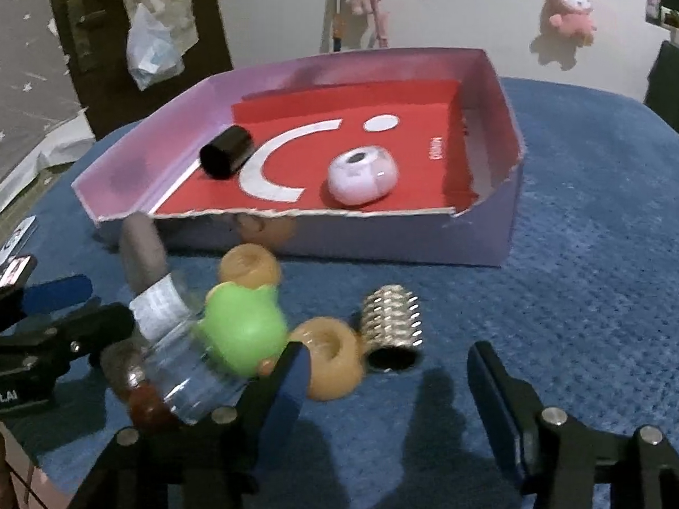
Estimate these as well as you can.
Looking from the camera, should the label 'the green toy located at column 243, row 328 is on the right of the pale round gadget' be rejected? Yes.
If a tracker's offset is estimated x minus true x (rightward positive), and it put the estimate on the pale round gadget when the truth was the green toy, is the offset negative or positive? Positive.
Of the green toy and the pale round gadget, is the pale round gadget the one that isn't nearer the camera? Yes.
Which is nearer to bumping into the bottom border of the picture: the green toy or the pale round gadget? The green toy.
